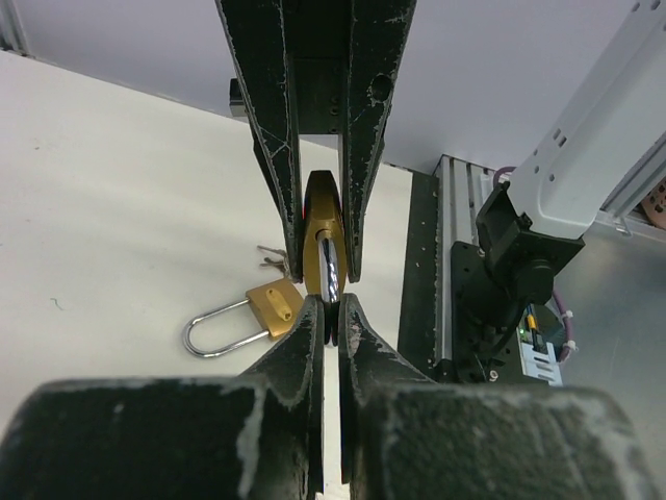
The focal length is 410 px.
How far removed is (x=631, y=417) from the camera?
32 millimetres

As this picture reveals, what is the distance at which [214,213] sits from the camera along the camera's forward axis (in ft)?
1.53

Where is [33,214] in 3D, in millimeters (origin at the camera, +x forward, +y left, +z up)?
(409, 311, 36)

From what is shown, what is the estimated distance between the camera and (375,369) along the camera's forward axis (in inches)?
3.22

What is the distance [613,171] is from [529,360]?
0.22 metres

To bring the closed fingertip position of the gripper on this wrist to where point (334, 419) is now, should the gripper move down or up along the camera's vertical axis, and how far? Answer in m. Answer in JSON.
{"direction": "down", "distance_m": 0.122}

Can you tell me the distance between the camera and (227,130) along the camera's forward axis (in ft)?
1.91

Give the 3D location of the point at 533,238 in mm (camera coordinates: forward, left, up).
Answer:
(327, -157, 9)

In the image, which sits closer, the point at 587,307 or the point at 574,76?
the point at 587,307

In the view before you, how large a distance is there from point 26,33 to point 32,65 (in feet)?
0.38

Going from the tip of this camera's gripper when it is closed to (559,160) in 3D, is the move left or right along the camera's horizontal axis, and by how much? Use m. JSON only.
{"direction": "right", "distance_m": 0.165}

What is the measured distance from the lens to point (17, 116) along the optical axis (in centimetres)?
50.4

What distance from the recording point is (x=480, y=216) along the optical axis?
385 mm

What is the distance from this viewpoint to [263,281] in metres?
0.41

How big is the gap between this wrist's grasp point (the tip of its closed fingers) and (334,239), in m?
0.02

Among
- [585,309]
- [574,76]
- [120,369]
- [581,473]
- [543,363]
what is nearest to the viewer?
[581,473]

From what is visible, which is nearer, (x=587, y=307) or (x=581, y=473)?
(x=581, y=473)

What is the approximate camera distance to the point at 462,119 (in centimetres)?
62.3

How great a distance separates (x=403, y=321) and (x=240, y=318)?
17.2cm

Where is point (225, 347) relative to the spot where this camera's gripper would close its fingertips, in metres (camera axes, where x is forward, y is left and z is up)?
(0.205, 0.097, -0.066)

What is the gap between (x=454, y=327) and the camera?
42.0cm

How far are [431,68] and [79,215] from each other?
1.597 ft

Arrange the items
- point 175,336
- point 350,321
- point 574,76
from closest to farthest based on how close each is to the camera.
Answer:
point 350,321
point 175,336
point 574,76

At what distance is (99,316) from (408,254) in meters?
0.34

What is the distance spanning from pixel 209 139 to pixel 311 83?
17.12 inches

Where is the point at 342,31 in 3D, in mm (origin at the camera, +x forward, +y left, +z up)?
(146, -1, 79)

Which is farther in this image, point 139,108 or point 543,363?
point 139,108
